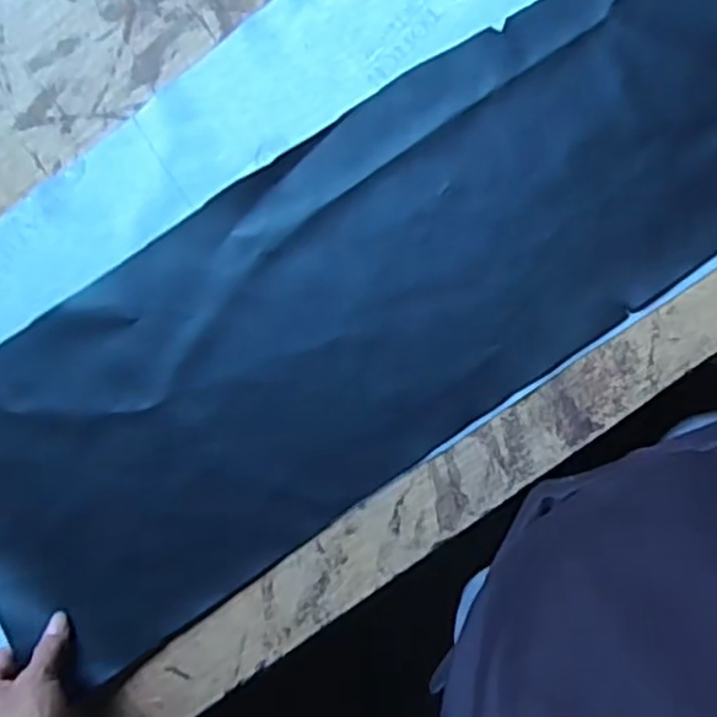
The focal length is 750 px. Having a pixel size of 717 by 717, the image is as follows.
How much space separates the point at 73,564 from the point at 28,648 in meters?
0.072

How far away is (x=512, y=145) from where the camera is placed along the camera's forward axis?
54.4 centimetres

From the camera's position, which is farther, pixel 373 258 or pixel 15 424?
pixel 15 424

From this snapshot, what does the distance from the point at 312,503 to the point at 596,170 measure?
1.097 ft

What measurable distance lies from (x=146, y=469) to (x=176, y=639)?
143 millimetres

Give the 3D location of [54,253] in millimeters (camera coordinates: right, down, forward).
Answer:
(-252, -91, 640)

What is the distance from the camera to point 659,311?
1.752 feet

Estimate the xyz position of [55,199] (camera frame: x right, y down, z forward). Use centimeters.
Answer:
(-25.2, -13.7, 63.9)

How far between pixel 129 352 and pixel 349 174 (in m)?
0.232

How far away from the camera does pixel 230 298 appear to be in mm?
604

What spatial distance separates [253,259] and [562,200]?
0.246m

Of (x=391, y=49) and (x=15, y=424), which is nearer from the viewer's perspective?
(x=391, y=49)

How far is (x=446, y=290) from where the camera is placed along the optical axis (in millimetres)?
563

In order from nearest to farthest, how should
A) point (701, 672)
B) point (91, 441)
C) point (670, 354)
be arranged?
1. point (701, 672)
2. point (670, 354)
3. point (91, 441)

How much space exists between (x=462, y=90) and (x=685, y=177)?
0.580 feet

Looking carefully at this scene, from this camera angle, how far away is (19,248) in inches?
25.45

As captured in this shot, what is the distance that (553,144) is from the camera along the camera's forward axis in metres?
0.538

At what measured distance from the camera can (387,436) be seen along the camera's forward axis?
58.6cm

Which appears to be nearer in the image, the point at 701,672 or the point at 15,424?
the point at 701,672

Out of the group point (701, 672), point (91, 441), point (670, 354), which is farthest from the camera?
point (91, 441)

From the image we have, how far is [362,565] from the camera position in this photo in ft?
1.965

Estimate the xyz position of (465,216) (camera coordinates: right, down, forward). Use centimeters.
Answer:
(8.3, -10.9, 55.6)

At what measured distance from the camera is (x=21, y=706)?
57.3cm
